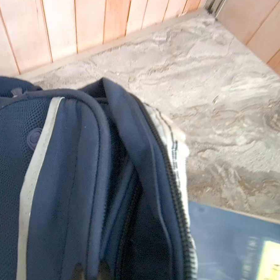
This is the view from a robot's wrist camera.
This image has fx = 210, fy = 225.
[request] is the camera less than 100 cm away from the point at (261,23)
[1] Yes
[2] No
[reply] 1
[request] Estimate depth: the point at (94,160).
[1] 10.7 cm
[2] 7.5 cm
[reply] 1
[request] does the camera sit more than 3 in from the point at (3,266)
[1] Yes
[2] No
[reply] 1
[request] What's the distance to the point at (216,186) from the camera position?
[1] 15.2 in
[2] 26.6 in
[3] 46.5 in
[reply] 1
